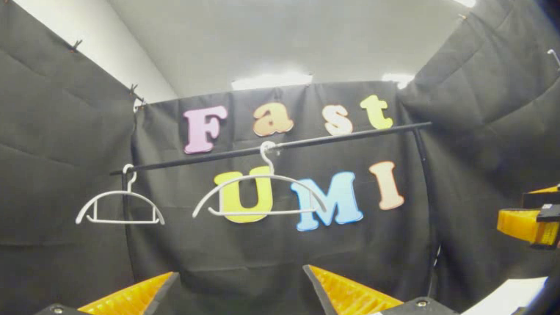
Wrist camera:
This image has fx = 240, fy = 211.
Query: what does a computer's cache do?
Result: It keeps recently or often used data close at hand so it can be fetched faster.
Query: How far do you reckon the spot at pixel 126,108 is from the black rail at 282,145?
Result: ~134.5 centimetres
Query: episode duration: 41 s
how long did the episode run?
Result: 41 seconds
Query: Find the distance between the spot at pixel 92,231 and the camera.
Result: ~77.6 centimetres
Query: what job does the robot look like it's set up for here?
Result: It looks like a task of handling hangers on a rod, though nothing is being gripped yet.
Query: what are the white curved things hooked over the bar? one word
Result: Hangers
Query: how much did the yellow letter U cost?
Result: The photo doesn't show a price, so I can't tell.
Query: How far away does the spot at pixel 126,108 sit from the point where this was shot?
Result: ~135.3 centimetres
